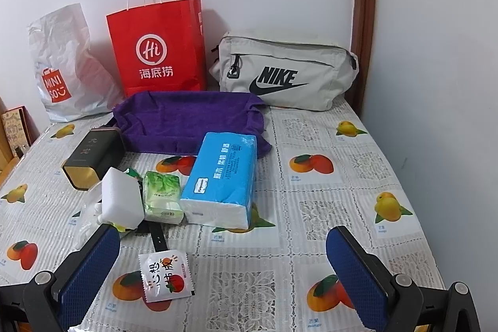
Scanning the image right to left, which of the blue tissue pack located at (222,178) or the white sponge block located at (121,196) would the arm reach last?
the white sponge block
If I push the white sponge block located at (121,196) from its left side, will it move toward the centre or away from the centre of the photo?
toward the centre
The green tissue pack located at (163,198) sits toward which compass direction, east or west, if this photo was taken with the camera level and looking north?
west
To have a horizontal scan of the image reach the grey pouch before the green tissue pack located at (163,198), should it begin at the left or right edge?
right
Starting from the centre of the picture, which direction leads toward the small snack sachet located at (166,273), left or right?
left
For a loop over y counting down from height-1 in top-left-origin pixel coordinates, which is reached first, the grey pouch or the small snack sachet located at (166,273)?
the small snack sachet
